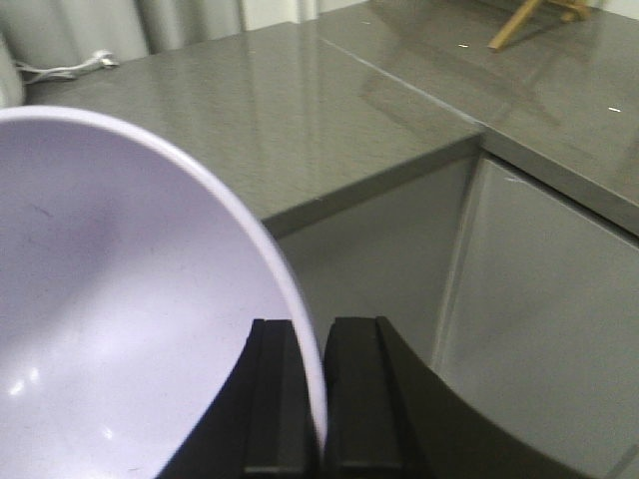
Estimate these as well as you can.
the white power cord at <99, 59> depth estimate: 39.3 inches
